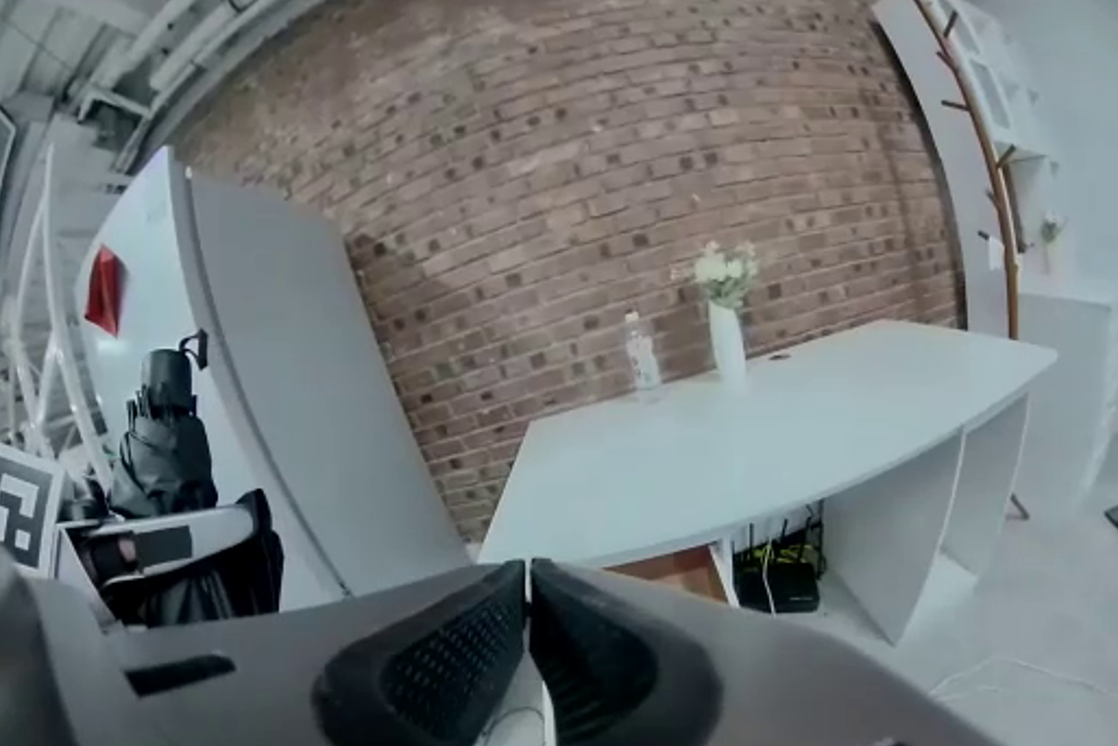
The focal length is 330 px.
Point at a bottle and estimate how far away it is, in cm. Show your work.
Pixel: (643, 352)
Edges: (632, 310), (649, 389)
Span in the image = √((649 - 632)² + (389 - 310)²) = 81 px
Actual span ≈ 19.1 cm
Distance from the camera = focal length · actual span / span in the image = 330 · 19.1 / 81 = 77.8 cm
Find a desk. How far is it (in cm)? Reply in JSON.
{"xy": [796, 413], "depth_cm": 49.1}
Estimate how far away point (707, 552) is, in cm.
46.3
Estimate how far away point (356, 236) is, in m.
0.85
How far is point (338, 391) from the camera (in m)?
0.65
